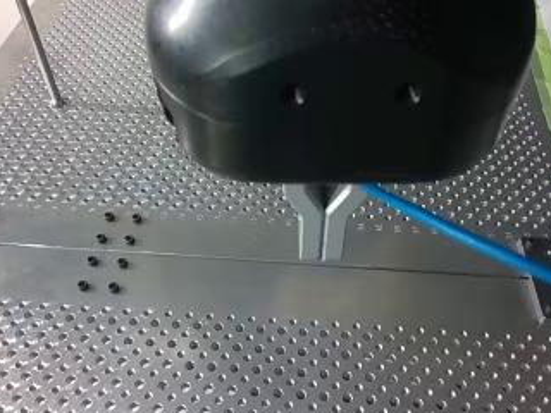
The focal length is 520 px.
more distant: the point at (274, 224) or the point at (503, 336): the point at (274, 224)
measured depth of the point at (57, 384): 45.1 centimeters
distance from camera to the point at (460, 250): 55.4 centimeters
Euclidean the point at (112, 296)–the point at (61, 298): 4.9 centimeters
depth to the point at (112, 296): 51.3 centimeters
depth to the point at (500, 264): 54.3 centimeters
